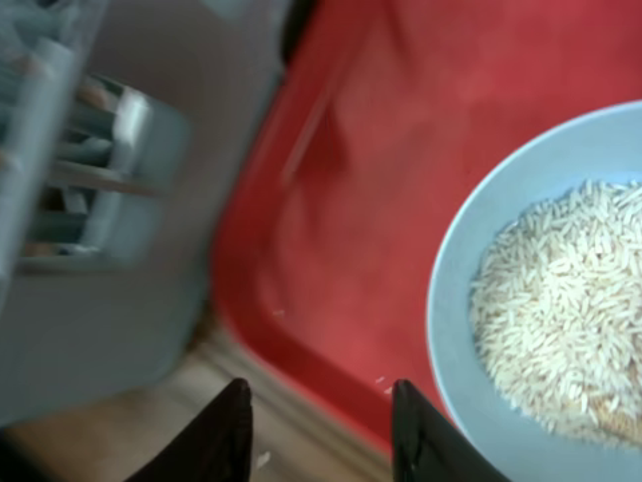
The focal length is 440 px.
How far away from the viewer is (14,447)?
0.250 metres

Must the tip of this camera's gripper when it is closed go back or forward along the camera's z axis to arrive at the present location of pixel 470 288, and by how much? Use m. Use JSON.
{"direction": "forward", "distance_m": 0.066}

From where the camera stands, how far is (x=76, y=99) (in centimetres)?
11.8

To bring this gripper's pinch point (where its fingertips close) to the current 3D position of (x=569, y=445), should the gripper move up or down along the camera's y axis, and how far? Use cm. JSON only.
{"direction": "down", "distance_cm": 3.5}

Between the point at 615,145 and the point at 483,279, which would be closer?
the point at 615,145

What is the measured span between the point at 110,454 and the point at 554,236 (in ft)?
0.784

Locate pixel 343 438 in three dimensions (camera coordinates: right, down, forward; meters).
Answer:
(0.010, 0.087, 0.190)

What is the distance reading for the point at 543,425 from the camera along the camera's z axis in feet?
0.494

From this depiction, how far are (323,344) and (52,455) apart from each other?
0.579 feet

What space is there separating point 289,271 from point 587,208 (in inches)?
4.69

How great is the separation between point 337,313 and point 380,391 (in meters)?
0.037

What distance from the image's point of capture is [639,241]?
0.464ft

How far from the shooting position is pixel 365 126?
0.185 metres

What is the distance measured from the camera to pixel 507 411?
0.150m

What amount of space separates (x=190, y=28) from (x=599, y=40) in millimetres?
145

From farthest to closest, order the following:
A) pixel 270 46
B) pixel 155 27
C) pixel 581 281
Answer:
pixel 270 46 → pixel 581 281 → pixel 155 27

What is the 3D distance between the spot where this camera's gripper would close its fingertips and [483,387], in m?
0.083

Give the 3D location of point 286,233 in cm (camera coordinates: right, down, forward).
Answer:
(-1.5, -0.3, 19.6)

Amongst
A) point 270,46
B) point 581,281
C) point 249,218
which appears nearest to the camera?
point 581,281

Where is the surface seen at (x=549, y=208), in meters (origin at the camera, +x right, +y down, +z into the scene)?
(0.082, -0.012, 0.155)

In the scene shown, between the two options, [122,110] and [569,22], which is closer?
[122,110]

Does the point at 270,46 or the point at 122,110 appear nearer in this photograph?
the point at 122,110

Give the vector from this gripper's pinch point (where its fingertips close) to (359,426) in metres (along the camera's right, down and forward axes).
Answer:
(0.015, 0.037, 0.073)

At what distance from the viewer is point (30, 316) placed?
132 millimetres

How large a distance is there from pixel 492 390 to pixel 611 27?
0.139 m

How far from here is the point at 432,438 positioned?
0.066 m

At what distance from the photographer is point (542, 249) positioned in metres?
0.153
